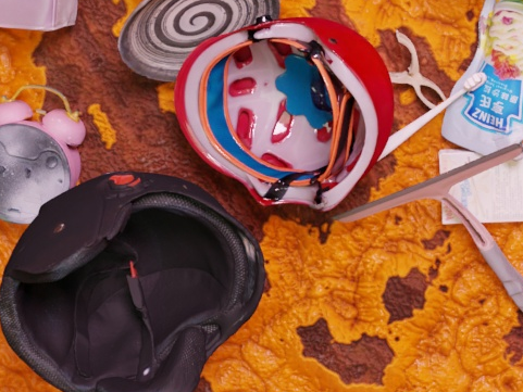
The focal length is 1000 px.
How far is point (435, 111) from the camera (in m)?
1.12
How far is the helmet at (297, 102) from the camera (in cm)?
108.5
